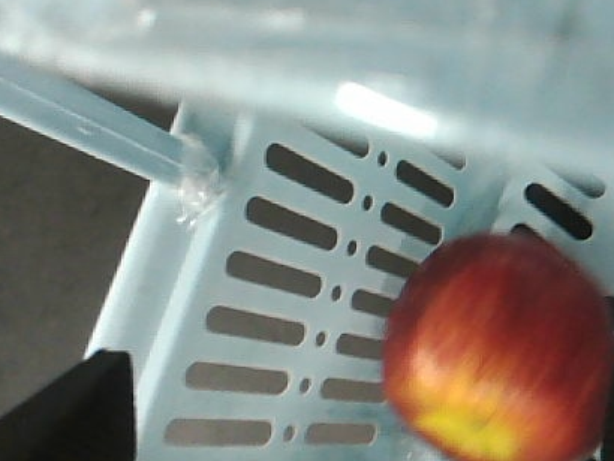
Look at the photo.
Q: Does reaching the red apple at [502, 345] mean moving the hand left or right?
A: right
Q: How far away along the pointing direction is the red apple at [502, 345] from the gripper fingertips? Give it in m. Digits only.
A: 0.095
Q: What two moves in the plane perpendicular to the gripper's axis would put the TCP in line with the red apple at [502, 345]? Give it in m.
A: 0.036 to the right, 0.039 down
